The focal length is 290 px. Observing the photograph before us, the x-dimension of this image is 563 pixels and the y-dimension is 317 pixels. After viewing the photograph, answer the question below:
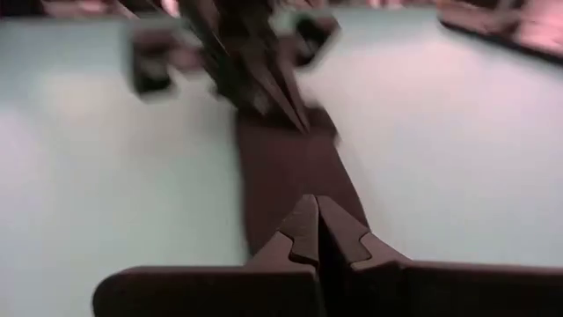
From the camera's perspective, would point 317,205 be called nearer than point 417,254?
Yes

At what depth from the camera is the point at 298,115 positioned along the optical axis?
0.871ft

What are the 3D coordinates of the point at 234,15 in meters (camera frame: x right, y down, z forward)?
(-0.043, -0.123, 0.241)

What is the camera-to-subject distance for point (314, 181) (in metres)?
0.219

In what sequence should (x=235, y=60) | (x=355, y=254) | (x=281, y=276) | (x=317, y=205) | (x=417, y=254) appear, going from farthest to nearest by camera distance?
(x=235, y=60) → (x=417, y=254) → (x=317, y=205) → (x=355, y=254) → (x=281, y=276)

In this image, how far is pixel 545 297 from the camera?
1.40 inches

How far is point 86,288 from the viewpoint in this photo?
14.8 centimetres

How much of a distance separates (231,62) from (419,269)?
0.225 m

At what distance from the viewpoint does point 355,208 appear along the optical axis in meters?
0.192

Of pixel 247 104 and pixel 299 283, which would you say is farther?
pixel 247 104

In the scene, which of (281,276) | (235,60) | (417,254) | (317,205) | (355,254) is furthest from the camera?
(235,60)

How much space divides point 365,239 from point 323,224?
0.014 m

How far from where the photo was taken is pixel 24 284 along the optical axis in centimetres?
14.9

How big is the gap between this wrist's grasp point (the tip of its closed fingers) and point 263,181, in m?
0.114

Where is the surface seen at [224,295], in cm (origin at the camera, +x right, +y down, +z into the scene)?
(-0.8, 1.7, 3.5)

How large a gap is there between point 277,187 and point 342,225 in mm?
138

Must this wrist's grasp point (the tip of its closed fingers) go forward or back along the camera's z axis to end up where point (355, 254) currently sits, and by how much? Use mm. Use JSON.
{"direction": "back", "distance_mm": 46}

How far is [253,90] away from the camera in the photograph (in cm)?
24.3

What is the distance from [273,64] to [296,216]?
7.62 inches

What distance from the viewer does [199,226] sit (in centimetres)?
18.5

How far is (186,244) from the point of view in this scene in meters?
0.173

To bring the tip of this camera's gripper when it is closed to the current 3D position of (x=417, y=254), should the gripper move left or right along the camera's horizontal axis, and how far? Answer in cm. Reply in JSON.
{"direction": "right", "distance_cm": 6.8}

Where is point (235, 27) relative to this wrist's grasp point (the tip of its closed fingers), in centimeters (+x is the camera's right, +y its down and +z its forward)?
(-5.3, -13.0, 13.1)

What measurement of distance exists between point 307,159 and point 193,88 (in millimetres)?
195

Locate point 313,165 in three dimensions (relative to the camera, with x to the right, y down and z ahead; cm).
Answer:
(2.3, 0.5, 23.4)
